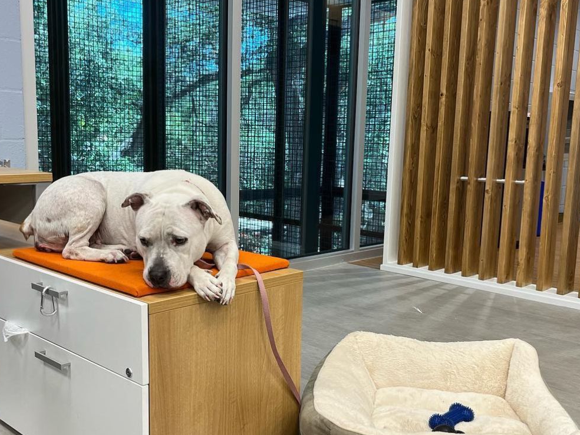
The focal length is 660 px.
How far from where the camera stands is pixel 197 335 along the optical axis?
170 cm

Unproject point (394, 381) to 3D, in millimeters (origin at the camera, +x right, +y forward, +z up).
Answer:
(364, 2297, -575)

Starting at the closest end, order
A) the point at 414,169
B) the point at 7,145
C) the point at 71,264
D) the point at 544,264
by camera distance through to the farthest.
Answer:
the point at 71,264 → the point at 7,145 → the point at 544,264 → the point at 414,169

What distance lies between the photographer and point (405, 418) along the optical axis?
2022mm

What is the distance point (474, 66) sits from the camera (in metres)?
4.55

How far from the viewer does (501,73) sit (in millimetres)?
4360

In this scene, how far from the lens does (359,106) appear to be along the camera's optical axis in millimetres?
5407

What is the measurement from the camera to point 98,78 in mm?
3745

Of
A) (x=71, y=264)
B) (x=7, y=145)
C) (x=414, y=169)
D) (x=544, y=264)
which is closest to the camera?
(x=71, y=264)

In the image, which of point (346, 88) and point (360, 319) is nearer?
point (360, 319)

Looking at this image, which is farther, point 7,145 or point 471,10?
point 471,10

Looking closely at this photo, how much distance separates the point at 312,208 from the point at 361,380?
10.3ft

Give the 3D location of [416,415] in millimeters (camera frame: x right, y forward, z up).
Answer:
(393, 2042, -618)

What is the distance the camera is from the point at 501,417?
2056 mm

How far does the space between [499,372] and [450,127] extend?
272cm

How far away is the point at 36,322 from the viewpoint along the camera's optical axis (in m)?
1.95

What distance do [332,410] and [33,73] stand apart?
2.24m

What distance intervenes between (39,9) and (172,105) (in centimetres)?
104

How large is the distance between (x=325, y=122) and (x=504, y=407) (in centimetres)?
342

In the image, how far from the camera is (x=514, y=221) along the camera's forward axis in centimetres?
435

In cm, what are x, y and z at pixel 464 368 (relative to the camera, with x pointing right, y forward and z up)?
(60, 228, -52)

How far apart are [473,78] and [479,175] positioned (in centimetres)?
67

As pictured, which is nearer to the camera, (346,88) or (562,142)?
(562,142)
